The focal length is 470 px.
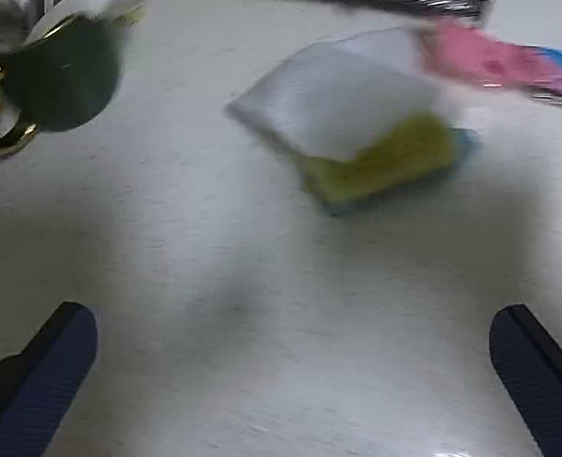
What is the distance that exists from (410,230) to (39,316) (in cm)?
21.9

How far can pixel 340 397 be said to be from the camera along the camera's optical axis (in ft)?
0.746

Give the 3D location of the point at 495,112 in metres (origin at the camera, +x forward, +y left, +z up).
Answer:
(0.294, -0.151, 0.078)

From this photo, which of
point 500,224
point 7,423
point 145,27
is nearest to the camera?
point 7,423

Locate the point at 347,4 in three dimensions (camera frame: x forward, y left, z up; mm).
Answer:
(329, -52, 173)

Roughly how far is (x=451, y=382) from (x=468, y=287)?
5.5 centimetres

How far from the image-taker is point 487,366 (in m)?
0.233

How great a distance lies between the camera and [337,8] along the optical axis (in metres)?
0.327

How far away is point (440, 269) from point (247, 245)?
0.110 metres

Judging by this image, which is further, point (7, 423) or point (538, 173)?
point (538, 173)

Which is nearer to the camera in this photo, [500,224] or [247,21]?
[500,224]

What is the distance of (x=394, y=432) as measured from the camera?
22.1 centimetres

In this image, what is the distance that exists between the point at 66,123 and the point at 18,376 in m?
0.234

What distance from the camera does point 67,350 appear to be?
92mm

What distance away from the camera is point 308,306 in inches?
9.64

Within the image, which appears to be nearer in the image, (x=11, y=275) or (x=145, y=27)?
(x=11, y=275)

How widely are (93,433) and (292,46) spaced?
10.96 inches

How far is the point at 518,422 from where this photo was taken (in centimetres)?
22.0

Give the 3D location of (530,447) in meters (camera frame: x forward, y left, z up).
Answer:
(0.214, -0.138, -0.128)

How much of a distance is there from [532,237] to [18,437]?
0.925ft

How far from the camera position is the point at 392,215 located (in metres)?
0.266

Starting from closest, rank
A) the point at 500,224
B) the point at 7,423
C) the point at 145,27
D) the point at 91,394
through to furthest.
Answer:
the point at 7,423
the point at 91,394
the point at 500,224
the point at 145,27

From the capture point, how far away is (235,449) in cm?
21.6
